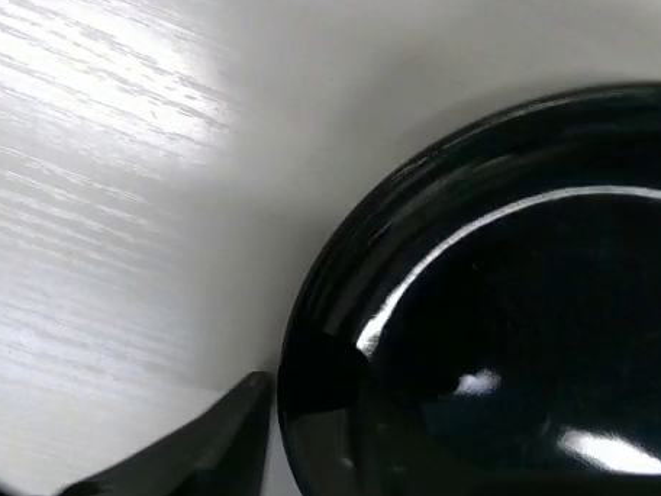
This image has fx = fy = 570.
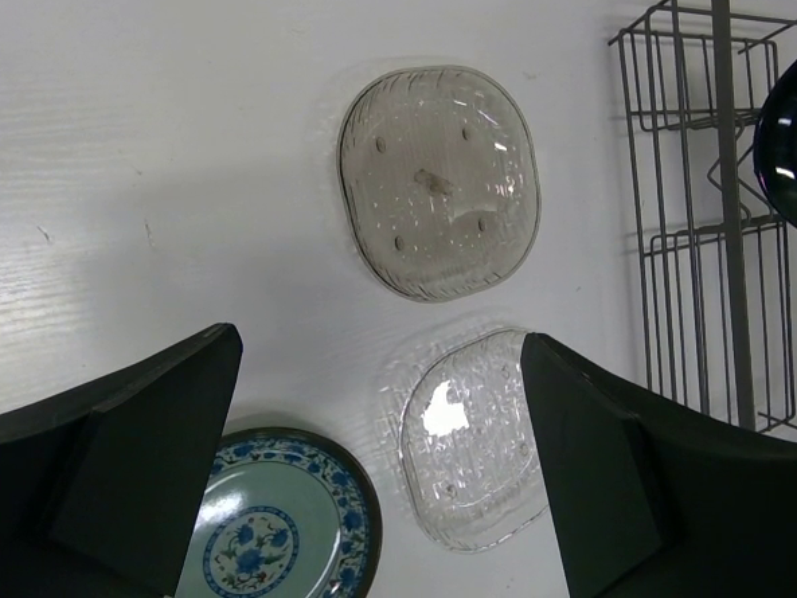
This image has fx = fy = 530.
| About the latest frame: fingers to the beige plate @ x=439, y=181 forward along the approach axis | 0.19 m |
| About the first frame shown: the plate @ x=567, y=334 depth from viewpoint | 0.15 m |
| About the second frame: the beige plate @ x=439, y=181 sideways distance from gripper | right by 0.03 m |
